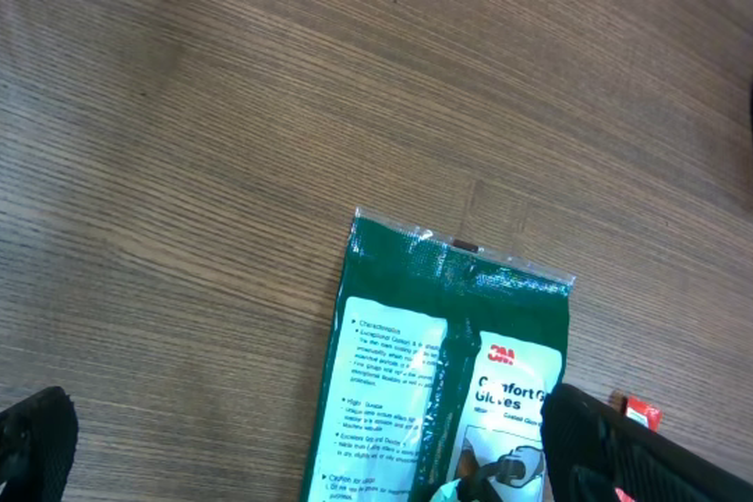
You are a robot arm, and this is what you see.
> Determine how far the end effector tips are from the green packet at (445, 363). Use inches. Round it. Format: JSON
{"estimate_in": 6}
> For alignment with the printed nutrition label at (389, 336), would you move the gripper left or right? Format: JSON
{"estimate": "right"}
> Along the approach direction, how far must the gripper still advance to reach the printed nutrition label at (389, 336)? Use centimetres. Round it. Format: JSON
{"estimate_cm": 10}
